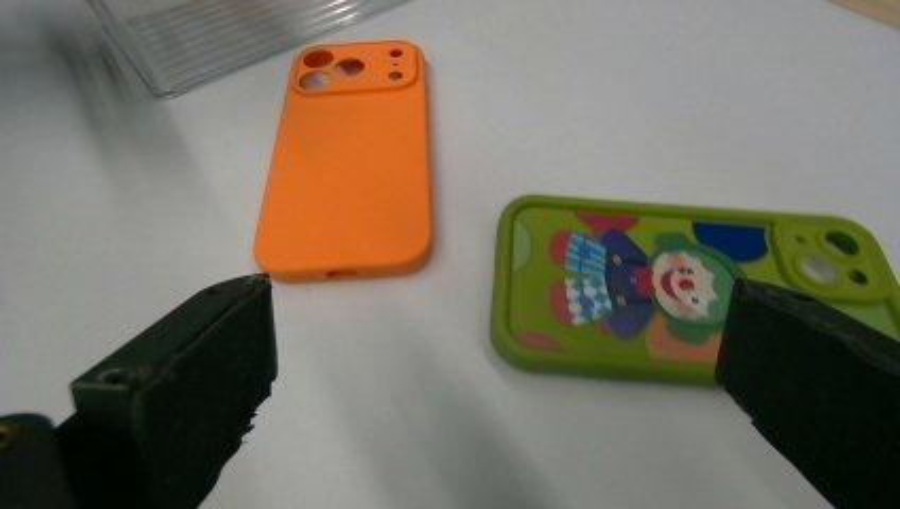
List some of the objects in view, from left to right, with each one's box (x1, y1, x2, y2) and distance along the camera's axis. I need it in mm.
1. orange phone case: [255, 40, 433, 282]; 206 mm
2. green phone case: [490, 195, 900, 384]; 177 mm

